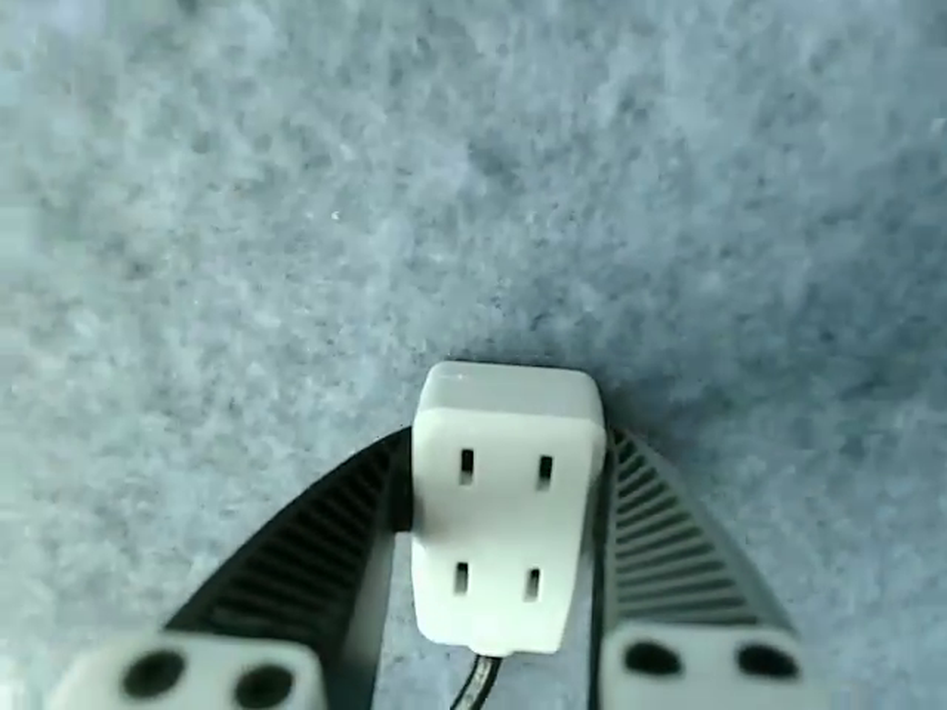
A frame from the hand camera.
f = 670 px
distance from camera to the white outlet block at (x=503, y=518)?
Maybe 0.111 metres.
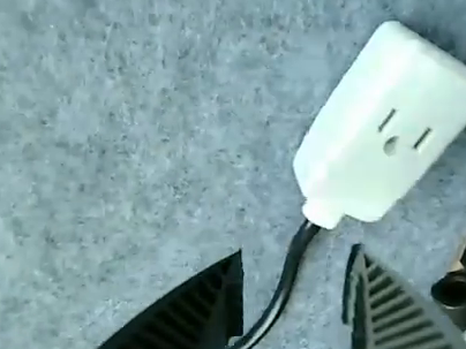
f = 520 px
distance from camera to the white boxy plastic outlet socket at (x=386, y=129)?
Maybe 0.131 metres.
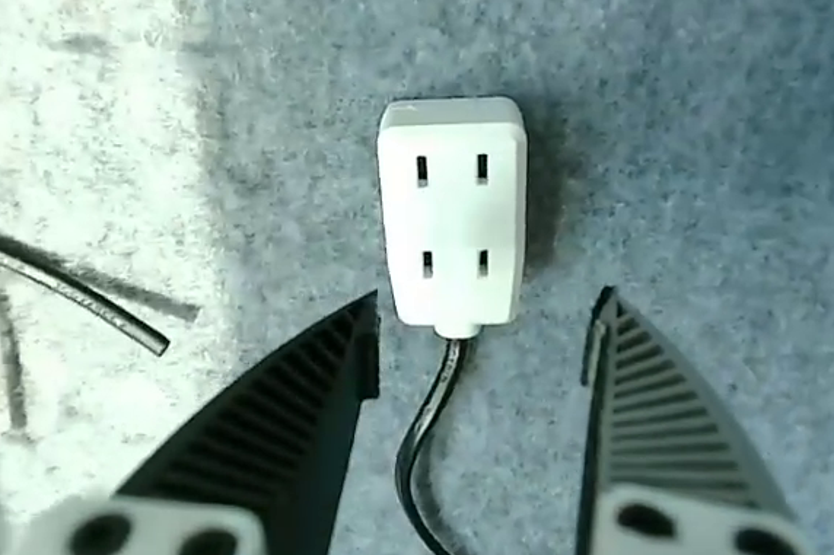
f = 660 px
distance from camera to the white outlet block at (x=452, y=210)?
Maybe 0.136 metres.
